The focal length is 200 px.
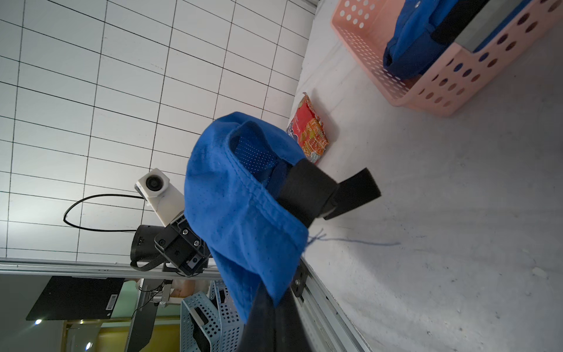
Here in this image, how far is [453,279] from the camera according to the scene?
0.208 meters

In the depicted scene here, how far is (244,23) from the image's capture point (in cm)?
66.9

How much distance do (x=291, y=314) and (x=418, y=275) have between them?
9.86 inches

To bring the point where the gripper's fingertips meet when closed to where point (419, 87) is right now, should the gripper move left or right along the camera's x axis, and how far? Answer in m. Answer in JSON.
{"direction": "right", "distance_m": 0.147}

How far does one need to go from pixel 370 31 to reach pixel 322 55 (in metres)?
0.208

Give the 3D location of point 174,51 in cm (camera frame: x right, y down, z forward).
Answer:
(-31.3, -36.5, 62.0)

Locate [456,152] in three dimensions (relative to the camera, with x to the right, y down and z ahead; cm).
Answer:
(21.1, -2.6, 22.6)

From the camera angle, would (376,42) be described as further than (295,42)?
No

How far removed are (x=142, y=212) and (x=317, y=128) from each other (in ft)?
2.056

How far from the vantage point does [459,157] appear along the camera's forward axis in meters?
0.222

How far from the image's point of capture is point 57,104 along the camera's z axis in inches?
21.86

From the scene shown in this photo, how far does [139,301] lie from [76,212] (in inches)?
17.88

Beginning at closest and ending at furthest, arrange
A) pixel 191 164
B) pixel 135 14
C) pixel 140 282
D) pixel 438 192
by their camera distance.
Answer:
pixel 191 164 < pixel 438 192 < pixel 135 14 < pixel 140 282

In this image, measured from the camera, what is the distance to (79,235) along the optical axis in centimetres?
62.4

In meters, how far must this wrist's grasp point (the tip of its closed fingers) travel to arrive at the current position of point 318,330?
0.378

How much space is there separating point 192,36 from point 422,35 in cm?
64.6

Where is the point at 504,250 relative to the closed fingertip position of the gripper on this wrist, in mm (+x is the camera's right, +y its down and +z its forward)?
(210, 12, 83)

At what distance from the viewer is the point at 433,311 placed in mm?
218

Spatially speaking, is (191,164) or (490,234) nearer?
(191,164)

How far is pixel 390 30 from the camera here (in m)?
0.347

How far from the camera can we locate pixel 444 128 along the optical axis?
0.242m

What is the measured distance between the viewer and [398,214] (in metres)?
0.277

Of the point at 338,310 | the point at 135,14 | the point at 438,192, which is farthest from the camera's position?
the point at 135,14

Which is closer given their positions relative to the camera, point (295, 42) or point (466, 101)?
point (466, 101)

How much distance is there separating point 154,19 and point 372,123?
0.682 metres

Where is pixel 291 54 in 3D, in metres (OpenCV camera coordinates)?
(0.066, -0.423, 0.734)

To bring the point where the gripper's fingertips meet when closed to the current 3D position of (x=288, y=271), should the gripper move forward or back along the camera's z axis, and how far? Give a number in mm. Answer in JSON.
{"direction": "back", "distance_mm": 19}
